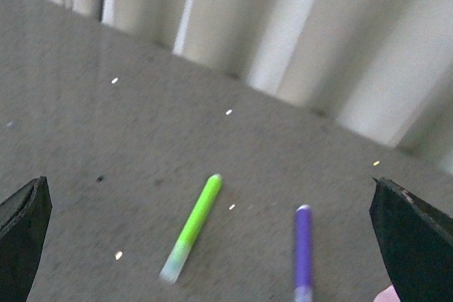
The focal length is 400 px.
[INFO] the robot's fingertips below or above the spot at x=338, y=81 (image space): below
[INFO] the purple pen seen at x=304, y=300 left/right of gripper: right
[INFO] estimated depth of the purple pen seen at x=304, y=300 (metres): 0.359
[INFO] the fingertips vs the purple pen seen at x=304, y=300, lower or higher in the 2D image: higher
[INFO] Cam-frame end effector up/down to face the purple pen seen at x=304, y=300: down
